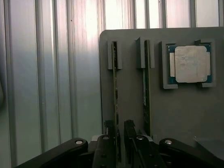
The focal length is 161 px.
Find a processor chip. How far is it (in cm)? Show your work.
Position in the image: (188, 64)
Endpoints: (192, 45), (192, 82)
Apparent span = 82 - 45 = 37 px
Real span: about 4.3 cm
Depth = focal length * real span / apparent span = 161 * 4.3 / 37 = 18.7 cm
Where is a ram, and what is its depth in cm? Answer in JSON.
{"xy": [115, 83], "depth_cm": 18.7}
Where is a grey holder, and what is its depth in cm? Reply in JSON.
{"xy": [174, 110], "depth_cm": 20.0}
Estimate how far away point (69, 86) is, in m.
0.21
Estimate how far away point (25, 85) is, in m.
0.20
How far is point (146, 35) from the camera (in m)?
0.20
